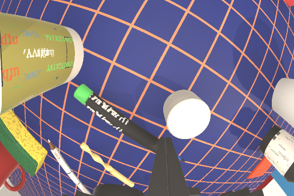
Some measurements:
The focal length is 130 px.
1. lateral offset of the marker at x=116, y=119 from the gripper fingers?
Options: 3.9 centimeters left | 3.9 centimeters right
3.9 centimeters left
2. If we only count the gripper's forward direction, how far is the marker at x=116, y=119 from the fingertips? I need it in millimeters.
10 millimeters
